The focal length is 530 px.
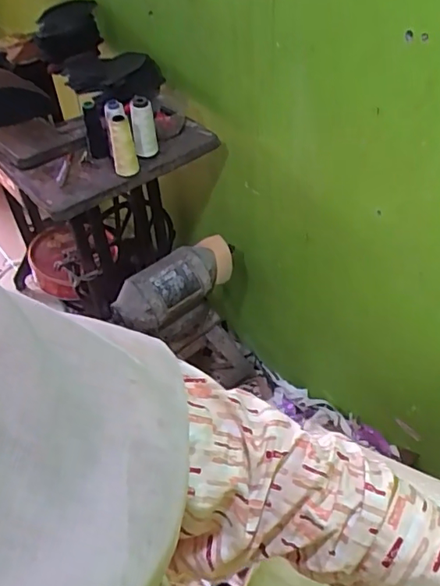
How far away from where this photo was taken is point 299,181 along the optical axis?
1126 mm

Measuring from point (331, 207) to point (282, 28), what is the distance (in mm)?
354

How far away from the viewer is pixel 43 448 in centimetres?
23.4

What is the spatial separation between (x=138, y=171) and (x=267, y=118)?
29.0cm

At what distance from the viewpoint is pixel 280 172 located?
1.144m

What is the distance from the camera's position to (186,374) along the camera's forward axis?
34.3cm

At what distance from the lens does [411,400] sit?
3.658ft

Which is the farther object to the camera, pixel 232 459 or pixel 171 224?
pixel 171 224

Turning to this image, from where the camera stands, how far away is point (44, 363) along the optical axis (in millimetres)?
250

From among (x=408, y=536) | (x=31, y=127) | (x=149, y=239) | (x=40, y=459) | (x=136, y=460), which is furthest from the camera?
(x=149, y=239)

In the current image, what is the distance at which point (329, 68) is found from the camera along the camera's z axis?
92.3 cm

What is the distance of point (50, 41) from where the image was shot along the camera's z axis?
1312mm

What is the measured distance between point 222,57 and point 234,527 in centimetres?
96.3

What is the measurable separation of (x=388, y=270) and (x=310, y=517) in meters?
0.776

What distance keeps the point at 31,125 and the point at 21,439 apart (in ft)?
3.432

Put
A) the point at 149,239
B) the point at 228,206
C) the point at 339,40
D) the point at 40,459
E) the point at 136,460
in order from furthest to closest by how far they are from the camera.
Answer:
1. the point at 149,239
2. the point at 228,206
3. the point at 339,40
4. the point at 136,460
5. the point at 40,459

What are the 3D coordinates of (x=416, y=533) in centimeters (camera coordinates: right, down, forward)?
(11.6, 14.1, 31.4)

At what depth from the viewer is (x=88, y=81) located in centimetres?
124.8

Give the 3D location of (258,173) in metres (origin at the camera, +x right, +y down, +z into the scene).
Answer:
(0.087, -0.270, 1.180)

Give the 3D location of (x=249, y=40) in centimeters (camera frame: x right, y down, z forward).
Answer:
(5.5, -47.4, 97.7)

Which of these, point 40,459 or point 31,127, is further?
point 31,127

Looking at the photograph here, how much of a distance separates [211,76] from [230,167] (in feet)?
0.669

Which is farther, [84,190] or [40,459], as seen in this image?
[84,190]
